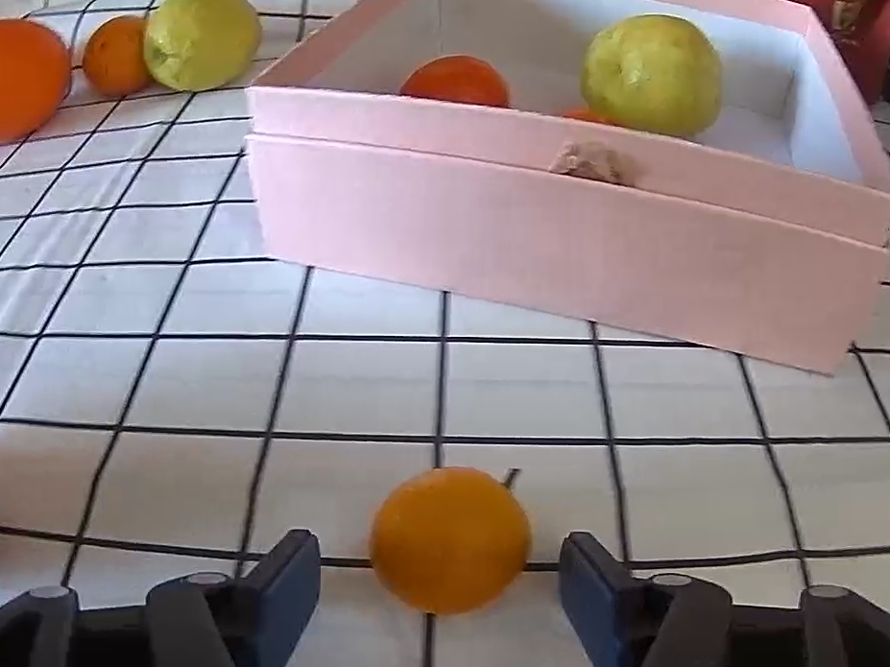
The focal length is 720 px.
After a quarter turn clockwise, is the green fruit at (652, 74) below or above the small yellow-orange fruit at (450, 539)?
A) above
B) below
B
Would swinging the camera right bring the green fruit at (652, 74) closer to the middle of the image?
A) no
B) yes
B
To get the small yellow-orange fruit at (450, 539) sharp after focusing on the green fruit at (652, 74), would the focus have to move closer in?
A) yes
B) no
A
If a grayscale depth render shows close things white and distant things black, which would be whiter, the small yellow-orange fruit at (450, 539) or the green fruit at (652, 74)?
A) the green fruit
B) the small yellow-orange fruit
B
